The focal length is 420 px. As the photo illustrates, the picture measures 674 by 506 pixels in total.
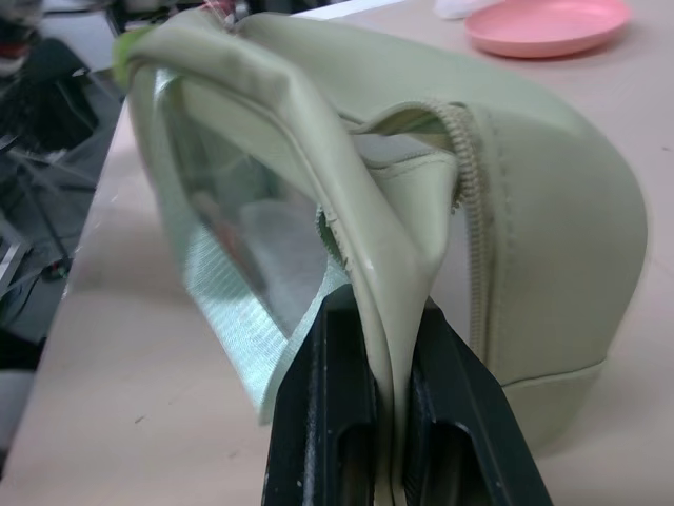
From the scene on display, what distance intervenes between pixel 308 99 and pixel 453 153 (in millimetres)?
31

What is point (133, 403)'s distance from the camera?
23.8 centimetres

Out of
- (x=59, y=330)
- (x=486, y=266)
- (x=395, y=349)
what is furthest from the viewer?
(x=59, y=330)

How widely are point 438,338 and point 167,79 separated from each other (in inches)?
4.69

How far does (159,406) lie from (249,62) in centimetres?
20.6

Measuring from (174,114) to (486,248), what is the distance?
0.409 ft

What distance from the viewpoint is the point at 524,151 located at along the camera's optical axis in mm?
81

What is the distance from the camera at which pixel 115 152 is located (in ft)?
1.639

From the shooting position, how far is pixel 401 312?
6.4 centimetres

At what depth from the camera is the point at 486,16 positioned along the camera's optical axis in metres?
0.584

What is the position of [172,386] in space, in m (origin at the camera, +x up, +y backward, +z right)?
(-0.077, -0.239, -0.092)

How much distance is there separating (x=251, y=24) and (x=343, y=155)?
0.370 ft

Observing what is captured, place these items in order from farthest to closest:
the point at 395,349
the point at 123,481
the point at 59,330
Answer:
the point at 59,330 → the point at 123,481 → the point at 395,349

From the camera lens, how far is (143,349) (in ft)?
0.873

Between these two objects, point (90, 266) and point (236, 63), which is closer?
point (236, 63)

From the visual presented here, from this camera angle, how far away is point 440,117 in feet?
0.263

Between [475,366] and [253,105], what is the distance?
0.074 metres

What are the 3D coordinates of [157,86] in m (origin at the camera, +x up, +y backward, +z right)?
(0.057, -0.141, -0.060)

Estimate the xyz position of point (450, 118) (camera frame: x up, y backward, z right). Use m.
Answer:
(0.026, -0.079, 0.023)

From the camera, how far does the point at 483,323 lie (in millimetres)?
91

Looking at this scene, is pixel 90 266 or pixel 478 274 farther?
pixel 90 266

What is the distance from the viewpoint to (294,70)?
0.086 metres

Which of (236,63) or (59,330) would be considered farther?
(59,330)
